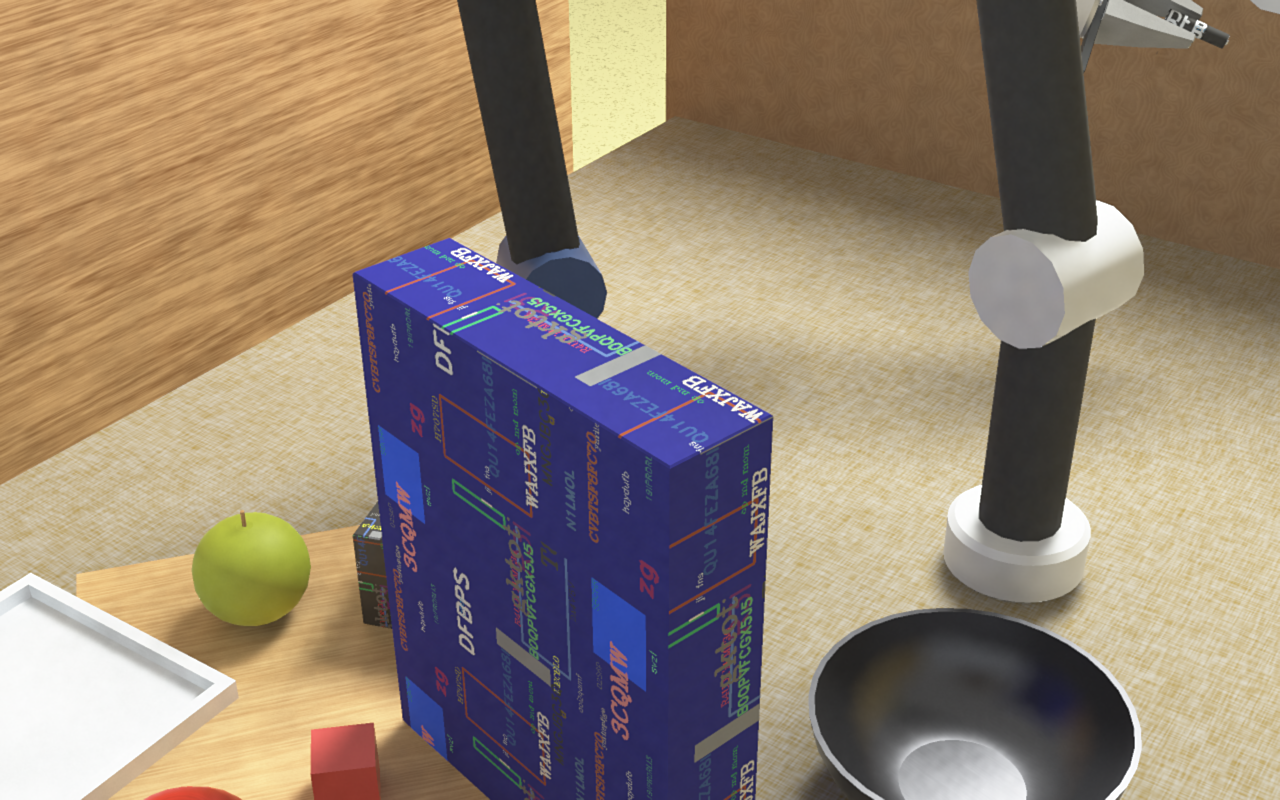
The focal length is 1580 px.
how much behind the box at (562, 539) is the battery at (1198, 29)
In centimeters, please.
42.9 centimeters
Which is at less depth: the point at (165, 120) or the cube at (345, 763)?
The cube at (345, 763)
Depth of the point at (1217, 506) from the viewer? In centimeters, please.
101.3 centimeters
